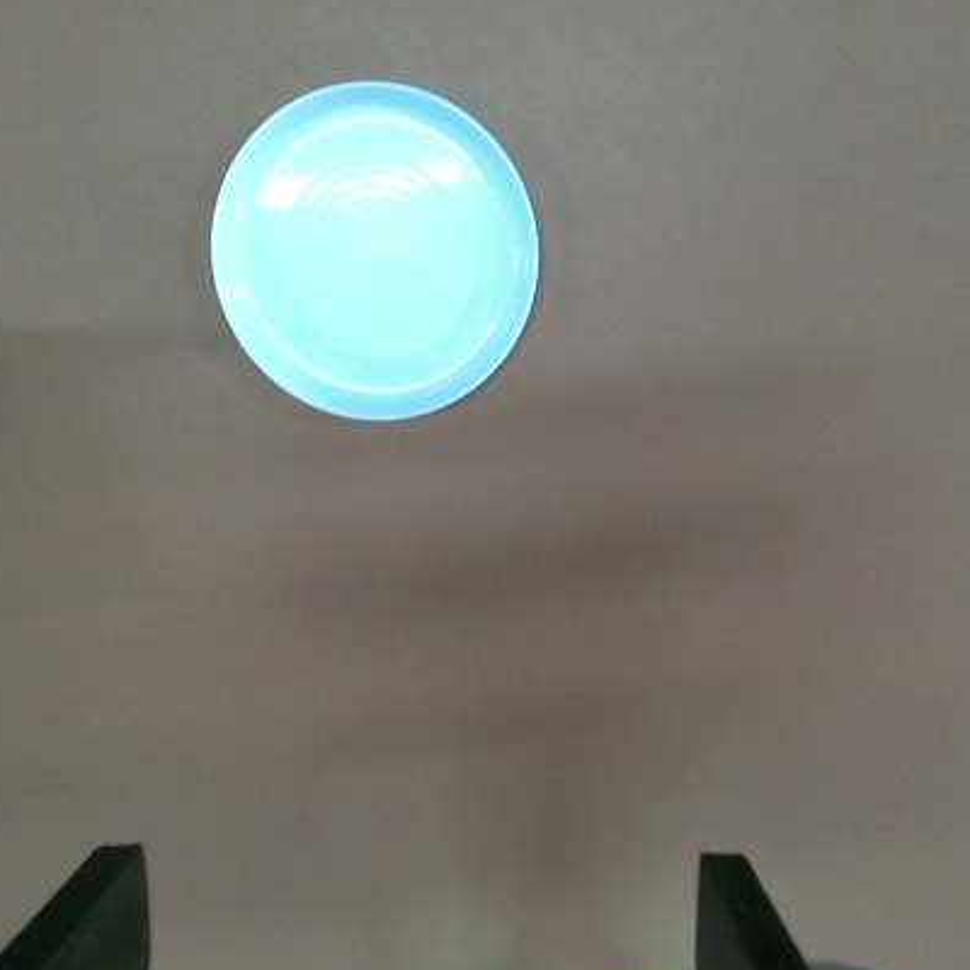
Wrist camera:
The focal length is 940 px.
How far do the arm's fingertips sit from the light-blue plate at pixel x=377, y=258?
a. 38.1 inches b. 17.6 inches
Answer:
b. 17.6 inches
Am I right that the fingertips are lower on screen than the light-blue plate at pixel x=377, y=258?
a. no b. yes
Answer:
b. yes
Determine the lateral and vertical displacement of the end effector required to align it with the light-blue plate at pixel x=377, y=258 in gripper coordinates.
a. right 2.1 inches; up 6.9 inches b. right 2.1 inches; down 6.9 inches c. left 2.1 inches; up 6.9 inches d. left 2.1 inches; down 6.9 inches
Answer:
c. left 2.1 inches; up 6.9 inches
